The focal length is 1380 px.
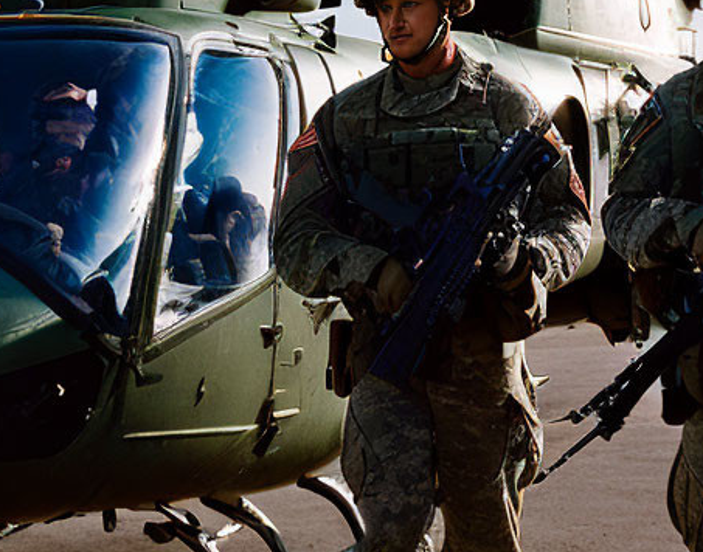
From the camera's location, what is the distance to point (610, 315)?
6.17 meters

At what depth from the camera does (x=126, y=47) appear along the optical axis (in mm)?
4238

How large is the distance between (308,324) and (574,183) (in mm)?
1194

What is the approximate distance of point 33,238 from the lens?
150 inches

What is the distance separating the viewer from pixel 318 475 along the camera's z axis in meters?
5.40

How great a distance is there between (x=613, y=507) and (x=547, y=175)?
3.33m

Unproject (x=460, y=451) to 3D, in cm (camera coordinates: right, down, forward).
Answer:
(30, 48, 376)

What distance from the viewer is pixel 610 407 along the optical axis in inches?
134

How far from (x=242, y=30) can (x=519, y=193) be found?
5.01ft

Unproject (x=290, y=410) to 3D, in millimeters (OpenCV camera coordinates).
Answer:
(-198, 439, 4537)

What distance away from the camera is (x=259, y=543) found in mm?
6171

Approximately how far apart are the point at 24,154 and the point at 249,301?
83 centimetres

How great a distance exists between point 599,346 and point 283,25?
1075 centimetres

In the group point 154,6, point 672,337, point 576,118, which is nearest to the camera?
point 672,337

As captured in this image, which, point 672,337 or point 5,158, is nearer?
point 672,337

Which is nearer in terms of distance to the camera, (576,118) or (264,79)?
(264,79)

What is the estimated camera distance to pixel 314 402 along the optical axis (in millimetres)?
4660

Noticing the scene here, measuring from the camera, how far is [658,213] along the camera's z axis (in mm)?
3291

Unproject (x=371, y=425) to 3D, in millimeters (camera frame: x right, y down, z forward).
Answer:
(54, 401, 3706)

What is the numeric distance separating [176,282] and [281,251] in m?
0.45

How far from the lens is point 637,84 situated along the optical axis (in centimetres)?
694

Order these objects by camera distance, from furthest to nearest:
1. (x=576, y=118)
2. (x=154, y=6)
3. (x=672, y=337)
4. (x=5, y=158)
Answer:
(x=576, y=118), (x=154, y=6), (x=5, y=158), (x=672, y=337)

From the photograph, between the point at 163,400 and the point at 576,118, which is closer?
the point at 163,400
